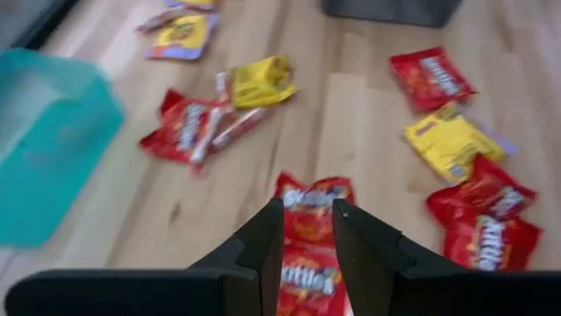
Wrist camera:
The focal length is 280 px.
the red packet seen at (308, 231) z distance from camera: 0.248 meters
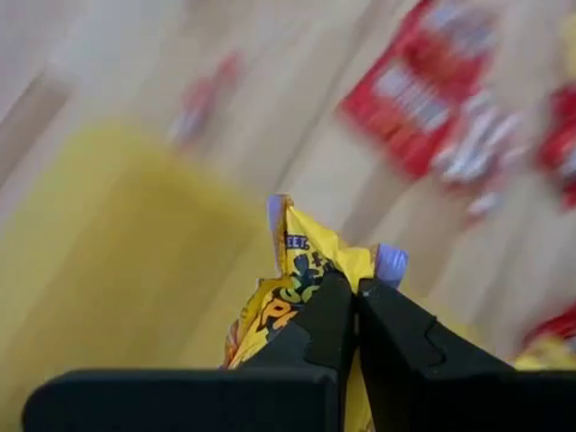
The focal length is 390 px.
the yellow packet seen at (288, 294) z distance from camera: 0.104 meters
